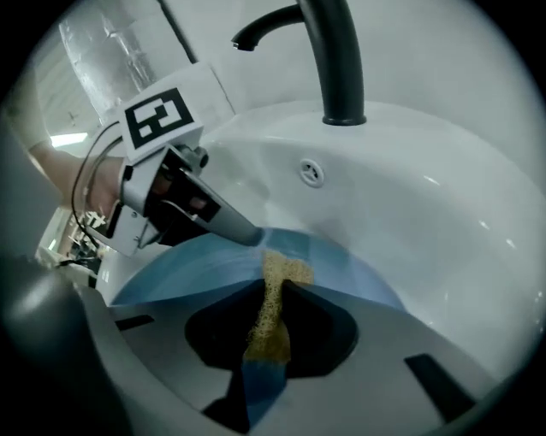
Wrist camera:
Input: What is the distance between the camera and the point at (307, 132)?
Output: 0.115 m
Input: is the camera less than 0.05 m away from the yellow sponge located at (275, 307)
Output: no
